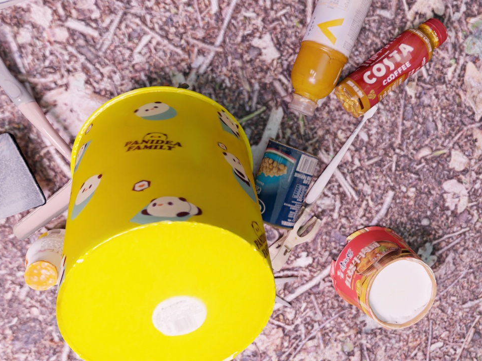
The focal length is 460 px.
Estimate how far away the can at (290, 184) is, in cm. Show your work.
Opposite edges: (294, 147), (265, 223)
Physical span ≈ 11.3 cm
Apparent span = sqrt((294 - 265)^2 + (223 - 147)^2) = 81 px
Depth = focal length * physical span / apparent span = 460 * 11.3 / 81 = 64.2 cm
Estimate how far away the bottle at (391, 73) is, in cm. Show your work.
Opposite edges: (342, 106), (443, 24)
Physical span ≈ 18.6 cm
Apparent span = sqrt((443 - 342)^2 + (106 - 24)^2) = 130 px
Depth = focal length * physical span / apparent span = 460 * 18.6 / 130 = 65.8 cm
